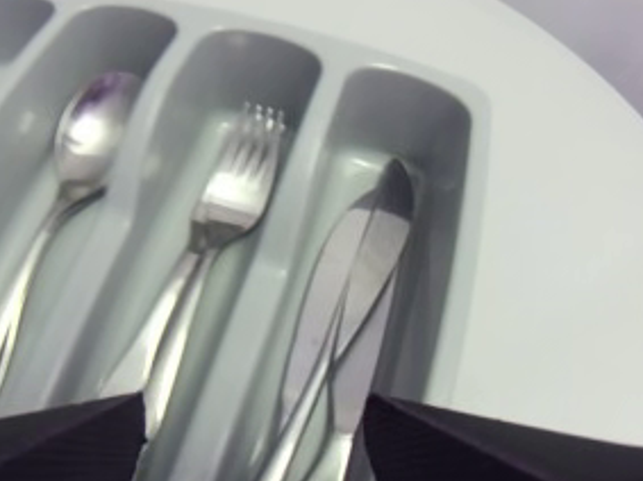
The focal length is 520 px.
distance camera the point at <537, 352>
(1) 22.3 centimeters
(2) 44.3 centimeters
(1) 22.3 centimeters
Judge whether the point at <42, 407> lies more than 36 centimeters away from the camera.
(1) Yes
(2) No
(2) No
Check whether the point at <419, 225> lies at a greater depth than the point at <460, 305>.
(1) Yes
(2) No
(1) Yes
